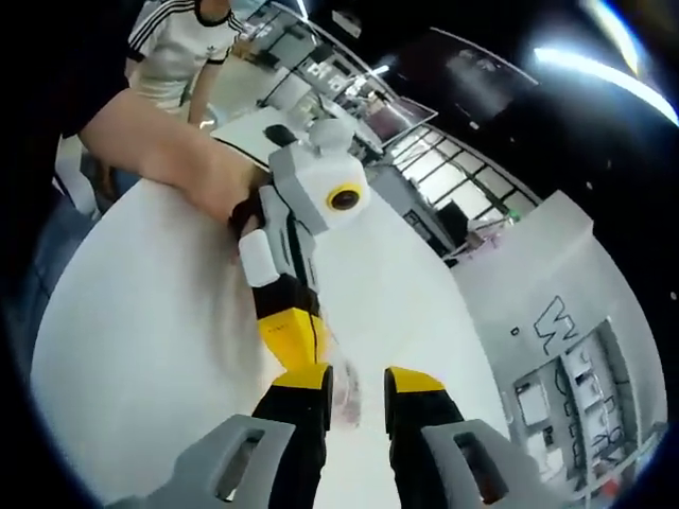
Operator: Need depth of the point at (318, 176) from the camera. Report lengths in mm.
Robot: Roughly 134mm.
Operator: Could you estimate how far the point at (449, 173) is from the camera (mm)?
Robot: Roughly 4171mm.
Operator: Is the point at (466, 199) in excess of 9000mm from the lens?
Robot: Nope.
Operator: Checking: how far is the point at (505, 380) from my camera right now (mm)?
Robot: Roughly 1828mm.
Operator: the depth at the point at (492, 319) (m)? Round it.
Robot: Roughly 2.25m.
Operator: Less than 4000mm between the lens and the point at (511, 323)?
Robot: Yep.
